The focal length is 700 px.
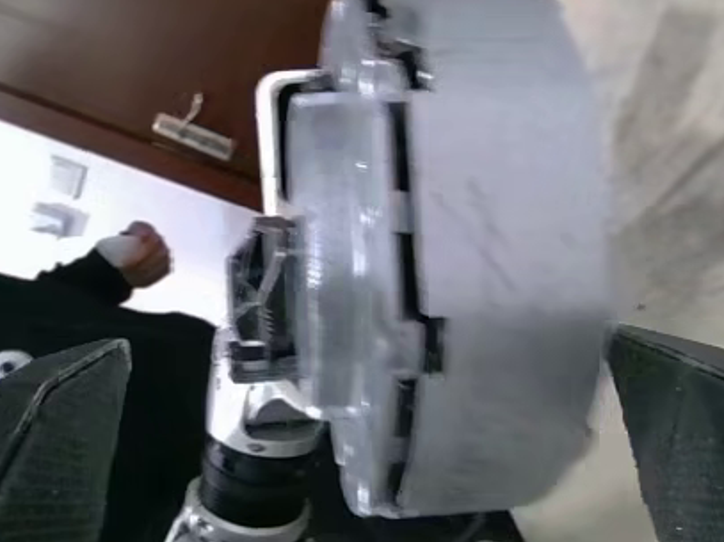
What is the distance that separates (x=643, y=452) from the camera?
0.309ft

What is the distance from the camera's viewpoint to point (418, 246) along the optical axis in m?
0.090

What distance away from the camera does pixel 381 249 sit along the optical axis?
9.2cm

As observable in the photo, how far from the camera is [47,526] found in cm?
7.1

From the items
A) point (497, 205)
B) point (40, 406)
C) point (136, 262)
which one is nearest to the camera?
point (40, 406)

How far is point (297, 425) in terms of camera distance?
13.27 inches

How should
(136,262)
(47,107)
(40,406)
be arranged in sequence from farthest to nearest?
(47,107) > (136,262) > (40,406)

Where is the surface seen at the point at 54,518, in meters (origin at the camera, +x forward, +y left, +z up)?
(0.073, 0.033, -0.027)

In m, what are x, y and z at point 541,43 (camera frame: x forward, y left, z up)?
(0.104, -0.025, 0.032)

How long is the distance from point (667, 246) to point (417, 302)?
0.208 meters

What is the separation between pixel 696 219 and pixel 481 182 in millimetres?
197

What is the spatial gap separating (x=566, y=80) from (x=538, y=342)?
0.119 feet

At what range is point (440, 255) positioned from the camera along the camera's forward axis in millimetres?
90

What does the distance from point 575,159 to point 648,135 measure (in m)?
0.231

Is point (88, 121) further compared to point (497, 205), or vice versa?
point (88, 121)

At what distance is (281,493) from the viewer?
1.146 ft

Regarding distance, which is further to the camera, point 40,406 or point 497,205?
point 497,205

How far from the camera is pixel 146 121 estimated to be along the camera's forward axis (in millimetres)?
1143

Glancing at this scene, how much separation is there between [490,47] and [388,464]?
61 mm

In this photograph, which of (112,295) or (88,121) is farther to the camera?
(88,121)

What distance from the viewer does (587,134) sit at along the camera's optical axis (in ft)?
0.318

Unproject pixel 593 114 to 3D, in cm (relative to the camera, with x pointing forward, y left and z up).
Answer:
(9.8, -3.1, 2.1)
